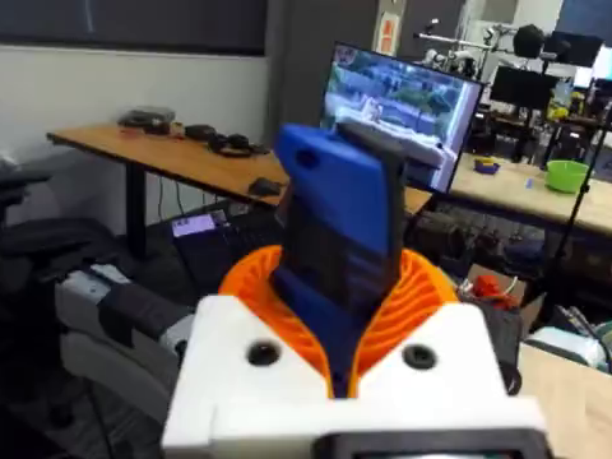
[request] Give the 3D distance separating the surface at (249, 170) and the surface at (227, 245). Tell me briefly.
[reply] 90 cm or so.
[request] What margin of depth does the surface at (249, 170) have over the surface at (477, 277)? Tell me briefly.
[reply] Approximately 72 cm.
[request] Of the surface at (227, 245) and the surface at (436, 179), which sits deeper in the scene? Tell me briefly.
[reply] The surface at (436, 179), by depth.
[request] How far is the surface at (528, 101) from me, looking through this camera? Tell me briefly.
[reply] Approximately 467 cm.
